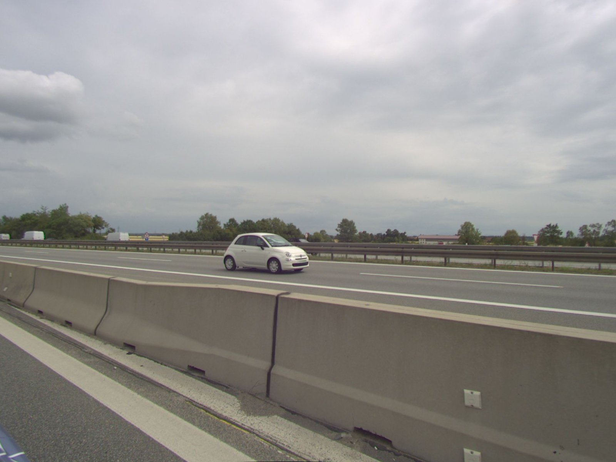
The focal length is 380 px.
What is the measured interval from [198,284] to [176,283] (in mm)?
834

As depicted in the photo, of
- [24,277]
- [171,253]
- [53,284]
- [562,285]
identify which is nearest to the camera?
[53,284]

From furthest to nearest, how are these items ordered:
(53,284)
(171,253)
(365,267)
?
(171,253)
(365,267)
(53,284)

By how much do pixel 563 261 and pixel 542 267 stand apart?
112 inches

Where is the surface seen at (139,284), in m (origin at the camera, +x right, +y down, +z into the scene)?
(-5.24, 1.61, 11.74)

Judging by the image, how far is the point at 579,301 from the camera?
8368 mm

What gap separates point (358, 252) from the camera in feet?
64.8

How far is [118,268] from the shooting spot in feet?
57.4

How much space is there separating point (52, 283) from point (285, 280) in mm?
6644

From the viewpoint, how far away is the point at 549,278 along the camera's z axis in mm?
12455

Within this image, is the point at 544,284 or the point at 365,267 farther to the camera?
the point at 365,267

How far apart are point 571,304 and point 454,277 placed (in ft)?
16.4

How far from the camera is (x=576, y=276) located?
1301cm

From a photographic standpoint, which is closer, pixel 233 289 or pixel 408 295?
pixel 408 295

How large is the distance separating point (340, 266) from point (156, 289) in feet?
29.7

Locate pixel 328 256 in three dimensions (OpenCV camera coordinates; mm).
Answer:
(1227, 1552, 23734)

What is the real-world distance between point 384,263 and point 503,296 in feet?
34.6

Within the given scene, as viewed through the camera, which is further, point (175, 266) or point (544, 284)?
point (175, 266)

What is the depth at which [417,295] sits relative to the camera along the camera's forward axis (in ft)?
29.5

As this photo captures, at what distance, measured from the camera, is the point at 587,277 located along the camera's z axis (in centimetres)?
1285

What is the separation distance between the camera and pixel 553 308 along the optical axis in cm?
743

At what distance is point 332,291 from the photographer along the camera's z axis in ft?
32.7

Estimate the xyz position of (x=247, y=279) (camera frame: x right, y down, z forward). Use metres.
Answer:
(-2.00, 1.56, 12.67)
